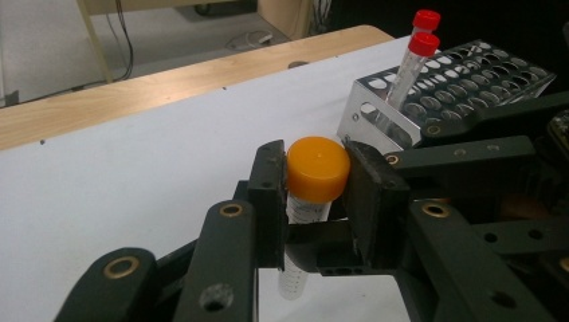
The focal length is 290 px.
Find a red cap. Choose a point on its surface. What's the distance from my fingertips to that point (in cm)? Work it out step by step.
Where the fingertips would meet: pixel (309, 180), depth ≈ 11.4 cm
Red cap: pixel (423, 43), depth ≈ 22.5 cm
Forward = object depth − fingertip depth = 22.5 − 11.4 = 11.1 cm
Right of the fingertips ≈ 9.9 cm
Down from the fingertips ≈ -9.9 cm
Straight-line distance = √(forward² + right² + down²) = √(11.1² + 9.9² + (-9.9)²) = 17.9 cm
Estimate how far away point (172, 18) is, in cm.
203.1
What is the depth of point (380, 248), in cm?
7.7
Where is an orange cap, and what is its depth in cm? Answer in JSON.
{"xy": [317, 157], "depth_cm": 9.9}
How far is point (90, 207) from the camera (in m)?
0.243
